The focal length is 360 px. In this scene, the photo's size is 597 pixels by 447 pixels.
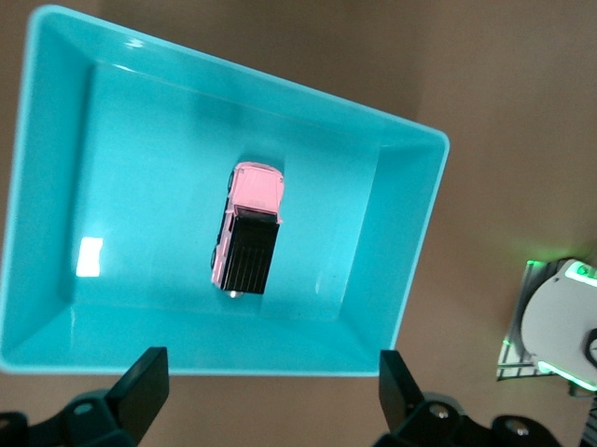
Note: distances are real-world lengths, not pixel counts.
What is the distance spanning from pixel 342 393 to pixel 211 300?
223mm

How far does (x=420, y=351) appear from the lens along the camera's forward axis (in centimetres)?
50.1

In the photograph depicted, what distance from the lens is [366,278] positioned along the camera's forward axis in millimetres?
405

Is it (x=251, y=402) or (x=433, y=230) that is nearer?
(x=251, y=402)

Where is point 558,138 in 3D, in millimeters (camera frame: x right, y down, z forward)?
(367, -124, 509)

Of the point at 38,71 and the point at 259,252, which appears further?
the point at 259,252

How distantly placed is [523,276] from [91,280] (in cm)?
57.2

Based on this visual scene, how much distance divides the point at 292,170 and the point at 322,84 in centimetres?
9.6

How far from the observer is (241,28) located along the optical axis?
0.341 metres

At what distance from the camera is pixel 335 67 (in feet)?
1.248

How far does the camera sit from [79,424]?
0.098 metres

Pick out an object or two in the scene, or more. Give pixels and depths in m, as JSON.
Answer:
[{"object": "whole bin", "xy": [410, 242], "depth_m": 0.350}]

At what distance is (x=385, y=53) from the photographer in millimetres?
396

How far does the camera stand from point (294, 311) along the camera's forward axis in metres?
0.421

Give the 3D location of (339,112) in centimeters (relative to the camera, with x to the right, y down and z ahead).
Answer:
(3.4, -9.9, 31.7)

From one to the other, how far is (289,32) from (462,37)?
0.216 m

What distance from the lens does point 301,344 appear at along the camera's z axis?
14.55 inches

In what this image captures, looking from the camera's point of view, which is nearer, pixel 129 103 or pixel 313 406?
pixel 129 103
